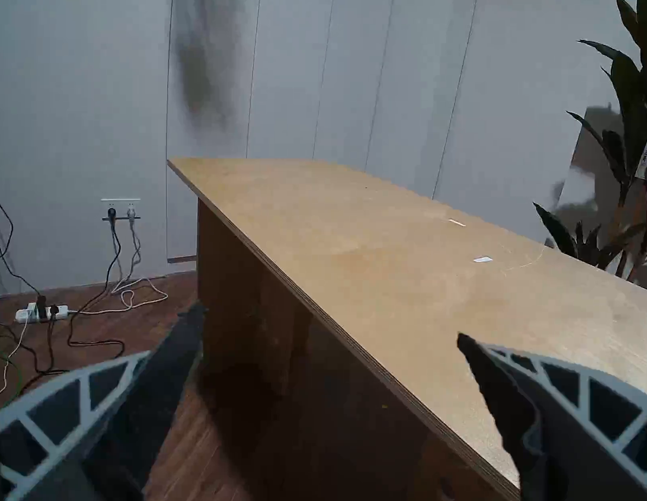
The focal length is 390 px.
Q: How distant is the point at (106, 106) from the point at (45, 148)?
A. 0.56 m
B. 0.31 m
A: B.
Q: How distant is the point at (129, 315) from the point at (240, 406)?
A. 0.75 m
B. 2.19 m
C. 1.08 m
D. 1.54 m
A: A.
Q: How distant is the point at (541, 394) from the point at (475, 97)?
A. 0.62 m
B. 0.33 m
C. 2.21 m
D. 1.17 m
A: C.
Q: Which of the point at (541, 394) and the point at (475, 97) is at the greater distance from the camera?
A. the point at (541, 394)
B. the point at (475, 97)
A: B.
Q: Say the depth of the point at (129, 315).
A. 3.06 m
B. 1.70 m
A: B.
